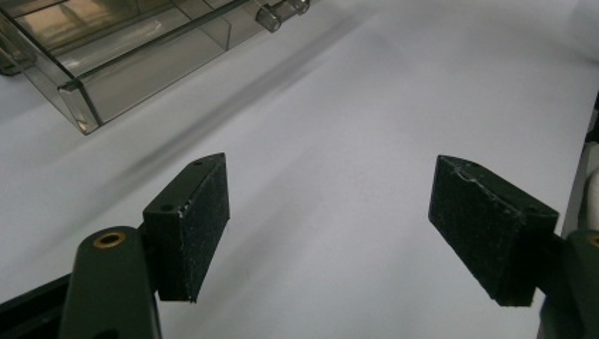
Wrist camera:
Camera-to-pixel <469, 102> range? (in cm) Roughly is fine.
24 centimetres
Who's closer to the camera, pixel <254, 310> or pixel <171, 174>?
pixel <254, 310>
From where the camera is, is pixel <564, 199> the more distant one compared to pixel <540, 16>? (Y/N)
N
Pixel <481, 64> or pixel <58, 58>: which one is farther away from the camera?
pixel <481, 64>
